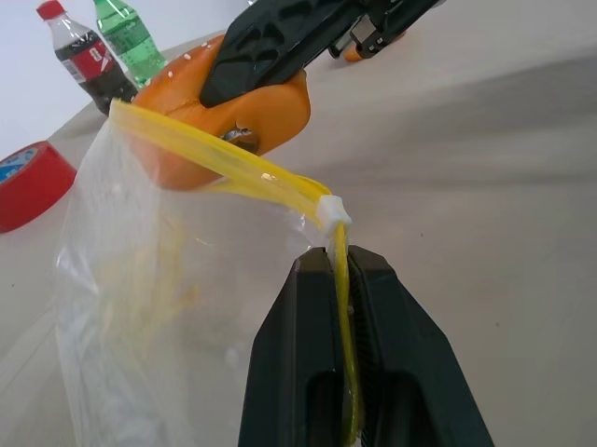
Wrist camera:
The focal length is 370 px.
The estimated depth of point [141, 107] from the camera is 13.3 cm.
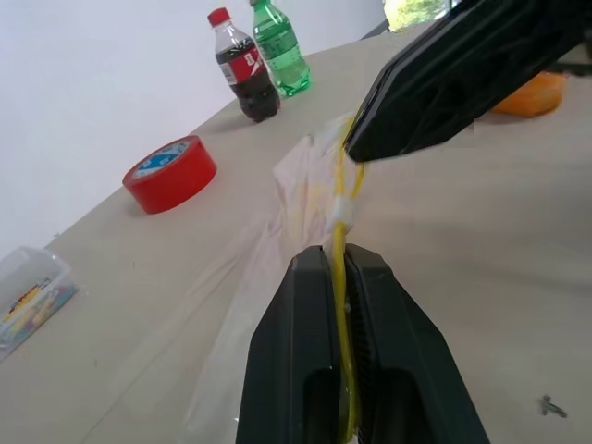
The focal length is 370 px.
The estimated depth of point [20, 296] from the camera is 38.3 cm.
